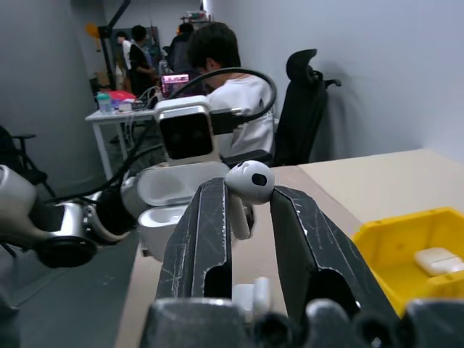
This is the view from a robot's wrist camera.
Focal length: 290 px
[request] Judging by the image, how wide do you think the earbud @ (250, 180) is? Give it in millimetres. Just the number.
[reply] 16
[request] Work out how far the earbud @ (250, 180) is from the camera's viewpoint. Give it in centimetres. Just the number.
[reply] 9.6
